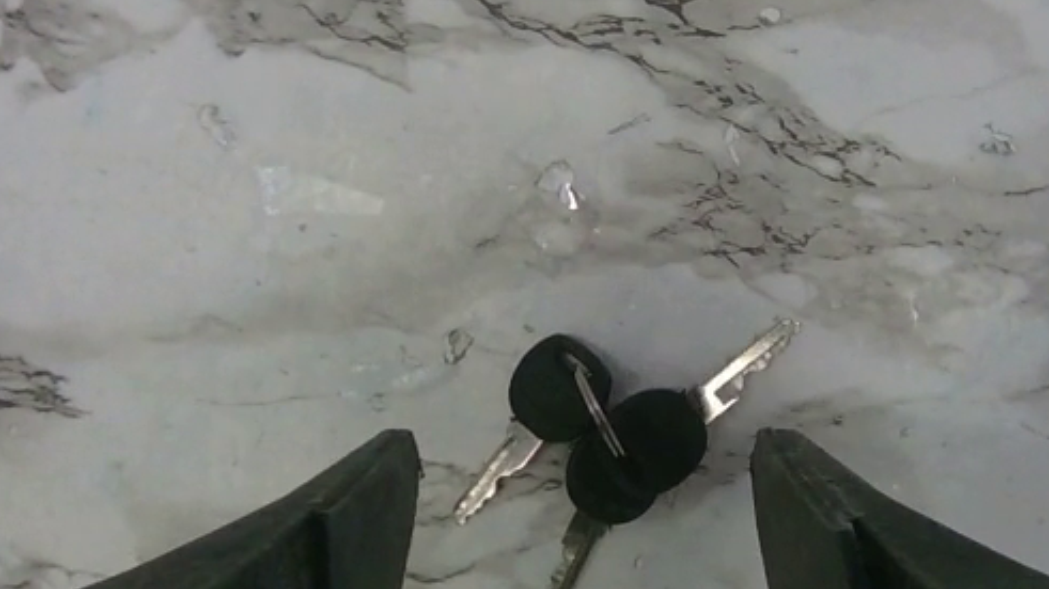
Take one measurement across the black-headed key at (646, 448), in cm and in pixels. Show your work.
True span ≈ 2.2 cm
Endpoints: (610, 414), (681, 481)
Apparent span = sqrt((681 - 610)^2 + (481 - 414)^2) = 98 px
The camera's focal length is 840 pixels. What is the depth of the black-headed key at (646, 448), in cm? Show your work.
Distance = focal length * true span / apparent span = 840 * 2.2 / 98 = 18.9 cm
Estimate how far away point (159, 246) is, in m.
0.21
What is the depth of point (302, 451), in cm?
20.9
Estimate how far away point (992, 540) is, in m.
0.19
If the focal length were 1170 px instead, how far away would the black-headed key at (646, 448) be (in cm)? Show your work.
Distance = focal length * true span / apparent span = 1170 * 2.2 / 98 = 26.3 cm
